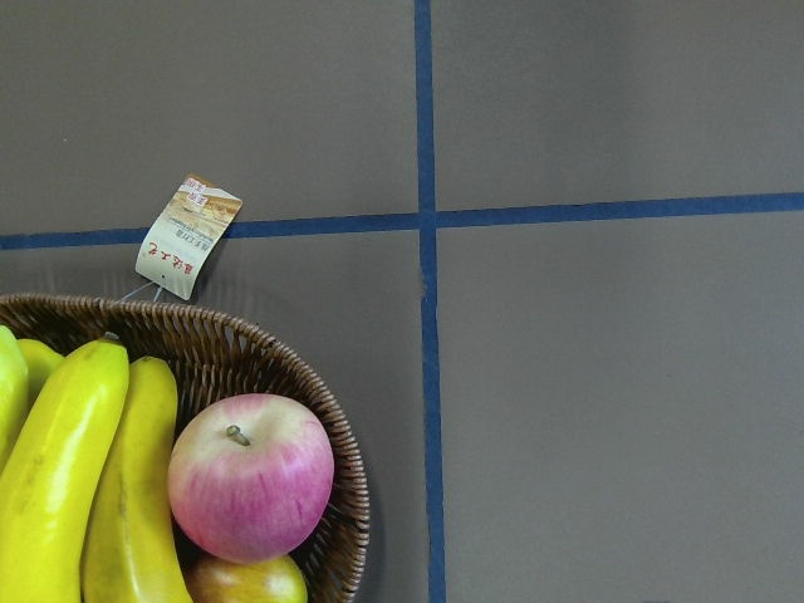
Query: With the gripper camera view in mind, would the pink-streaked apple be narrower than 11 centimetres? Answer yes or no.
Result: Yes
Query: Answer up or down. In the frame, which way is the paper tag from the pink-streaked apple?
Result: Up
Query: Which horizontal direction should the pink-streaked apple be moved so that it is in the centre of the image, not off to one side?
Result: Right
